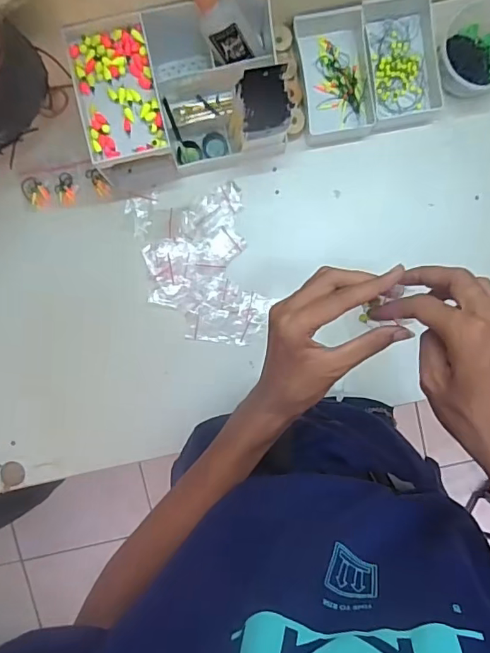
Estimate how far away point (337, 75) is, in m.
0.603
